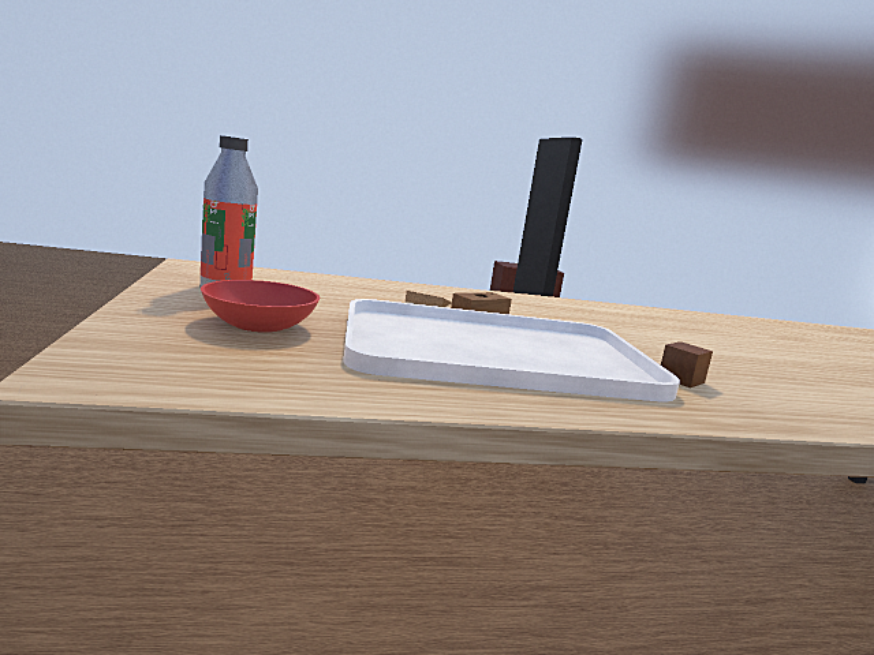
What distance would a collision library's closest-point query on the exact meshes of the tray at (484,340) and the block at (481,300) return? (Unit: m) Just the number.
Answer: 0.021
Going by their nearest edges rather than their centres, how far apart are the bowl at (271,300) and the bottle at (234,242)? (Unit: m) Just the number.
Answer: 0.069
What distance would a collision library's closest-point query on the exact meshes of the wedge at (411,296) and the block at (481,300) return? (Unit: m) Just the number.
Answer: 0.015
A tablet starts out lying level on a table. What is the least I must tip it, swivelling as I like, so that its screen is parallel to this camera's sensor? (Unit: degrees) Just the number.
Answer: 76
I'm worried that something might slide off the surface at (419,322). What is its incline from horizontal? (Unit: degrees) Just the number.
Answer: 1
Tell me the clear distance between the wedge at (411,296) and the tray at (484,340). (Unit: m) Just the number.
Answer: 0.063
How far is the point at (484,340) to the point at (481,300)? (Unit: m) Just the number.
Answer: 0.112
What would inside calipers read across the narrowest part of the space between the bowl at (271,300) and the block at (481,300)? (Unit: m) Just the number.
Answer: 0.202
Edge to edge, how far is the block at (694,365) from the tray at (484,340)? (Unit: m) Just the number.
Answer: 0.007
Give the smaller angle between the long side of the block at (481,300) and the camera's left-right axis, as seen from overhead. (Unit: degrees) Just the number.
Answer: 39
